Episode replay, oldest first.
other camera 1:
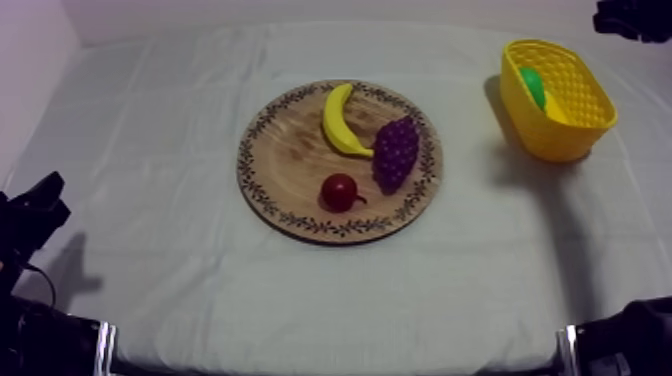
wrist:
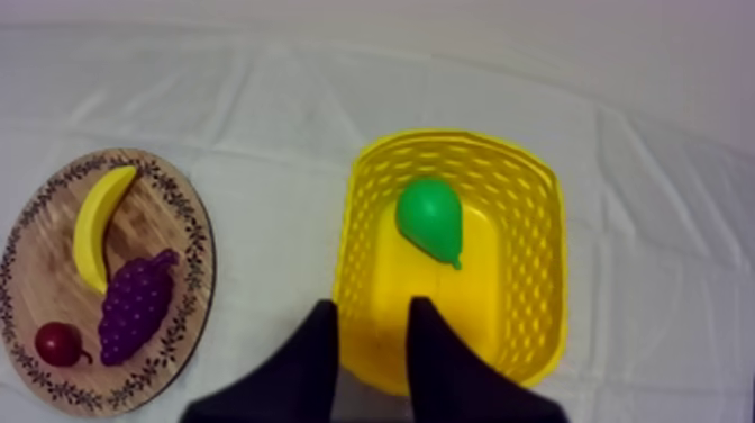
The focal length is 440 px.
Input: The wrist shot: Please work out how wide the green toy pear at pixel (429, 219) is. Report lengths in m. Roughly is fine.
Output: Around 0.06 m
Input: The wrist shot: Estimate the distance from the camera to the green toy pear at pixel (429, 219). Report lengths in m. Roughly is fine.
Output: Around 0.39 m
